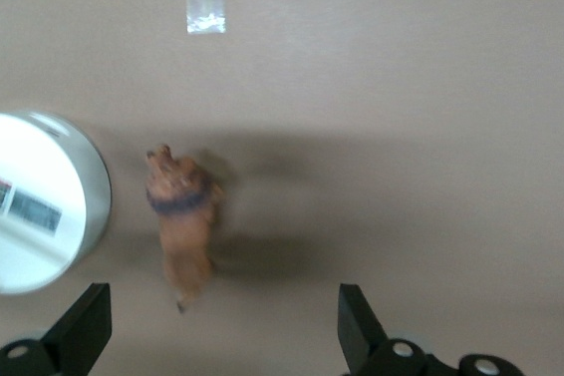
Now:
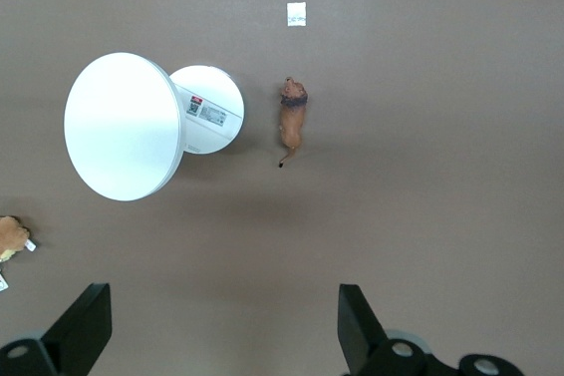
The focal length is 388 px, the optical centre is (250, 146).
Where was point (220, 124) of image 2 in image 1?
[50, 230]
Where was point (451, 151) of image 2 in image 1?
[528, 285]
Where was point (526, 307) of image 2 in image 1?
out of view
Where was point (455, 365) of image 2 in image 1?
on the gripper
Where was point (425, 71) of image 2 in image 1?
[473, 125]
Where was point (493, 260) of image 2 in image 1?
out of view
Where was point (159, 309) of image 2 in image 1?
out of view
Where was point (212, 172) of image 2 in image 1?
[58, 308]
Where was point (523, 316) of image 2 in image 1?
out of view
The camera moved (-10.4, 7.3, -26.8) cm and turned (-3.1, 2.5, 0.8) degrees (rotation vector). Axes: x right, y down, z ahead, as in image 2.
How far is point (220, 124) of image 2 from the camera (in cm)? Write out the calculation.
Match in image 1: (50, 230)
Lens distortion: small
With the camera's turn undone = (50, 230) rotated by (3.1, -2.5, -0.8) degrees = (31, 213)
Parallax in x = 31 − 220 = -189 px
Pixels from centre = 31 − 250 = -219 px
Depth = (focal length × move right − pixels from centre × move ahead) ÷ parallax = (388 × (-10.4) − (-219) × (-26.8)) ÷ (-189) = (-4035.2 − 5869.2) ÷ (-189) = -9904.4 ÷ (-189) = 52.4 cm
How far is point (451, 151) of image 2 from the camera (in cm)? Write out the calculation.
Match in image 1: (528, 285)
Lens distortion: small
With the camera's turn undone = (528, 285) rotated by (3.1, -2.5, -0.8) degrees = (500, 255)
Parallax in y = 255 − 151 = 104 px
Pixels from centre = 255 − 146 = 109 px
Depth = (focal length × move down − pixels from centre × move ahead) ÷ parallax = (388 × 7.3 − 109 × (-26.8)) ÷ 104 = (2832.4 − (-2921.2)) ÷ 104 = 5753.6 ÷ 104 = 55.3 cm
